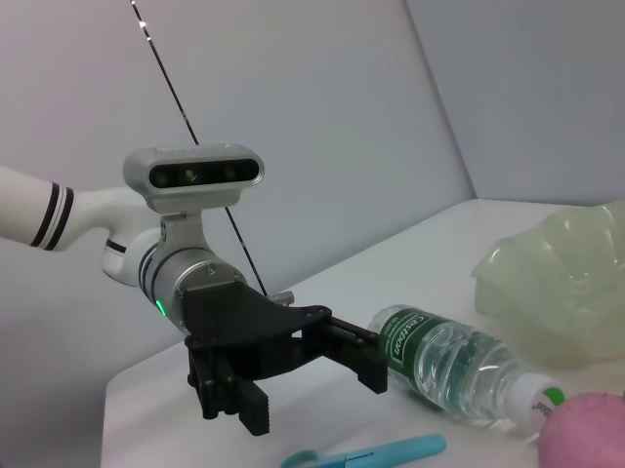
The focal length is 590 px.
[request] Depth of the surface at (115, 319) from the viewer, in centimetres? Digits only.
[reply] 79.1
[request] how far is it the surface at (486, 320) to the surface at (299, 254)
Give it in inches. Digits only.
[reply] 15.6
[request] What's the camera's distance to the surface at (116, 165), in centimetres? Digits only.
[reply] 77.9
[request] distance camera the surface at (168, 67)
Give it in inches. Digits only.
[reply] 31.3
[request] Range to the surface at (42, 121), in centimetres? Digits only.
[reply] 75.0
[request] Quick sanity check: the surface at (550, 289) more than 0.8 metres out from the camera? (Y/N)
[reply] N.
